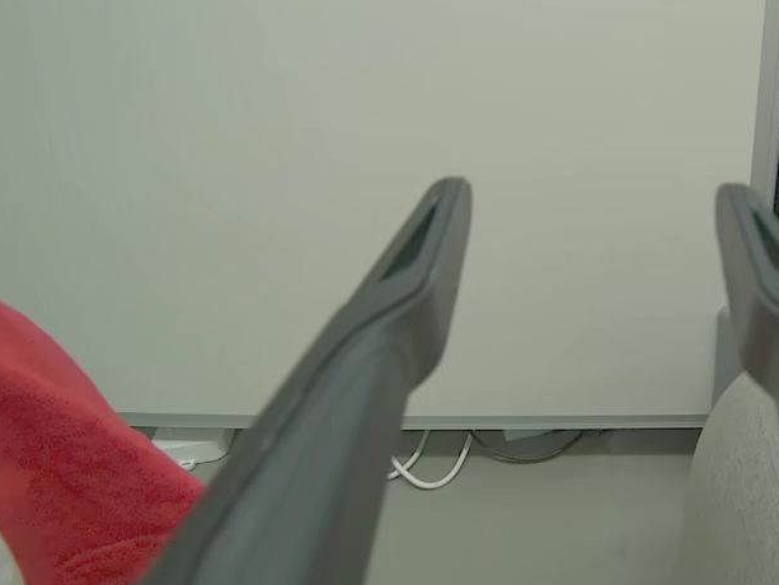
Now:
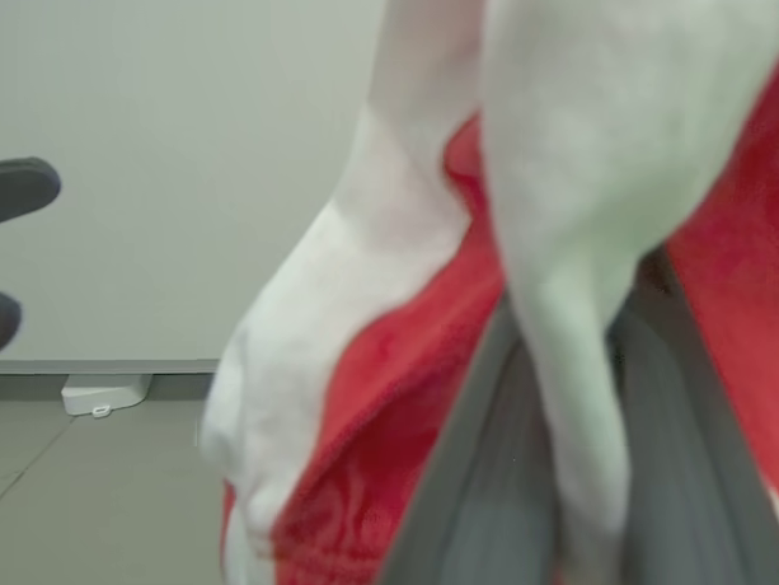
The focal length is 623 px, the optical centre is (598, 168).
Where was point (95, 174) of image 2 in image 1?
[195, 233]
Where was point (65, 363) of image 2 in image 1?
[147, 415]
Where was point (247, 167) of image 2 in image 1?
[335, 227]
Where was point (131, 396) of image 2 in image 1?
[215, 450]
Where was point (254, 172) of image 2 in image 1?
[342, 232]
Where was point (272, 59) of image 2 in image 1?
[364, 123]
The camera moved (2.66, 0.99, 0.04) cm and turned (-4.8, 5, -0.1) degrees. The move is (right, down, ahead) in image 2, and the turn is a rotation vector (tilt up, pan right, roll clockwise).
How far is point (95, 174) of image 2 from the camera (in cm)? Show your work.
In image 1: (195, 233)
Lens distortion: too large to triangulate
Estimated depth ≈ 67.6 cm
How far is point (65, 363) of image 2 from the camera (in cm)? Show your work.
In image 1: (147, 415)
Lens distortion: too large to triangulate
Estimated depth ≈ 75.9 cm
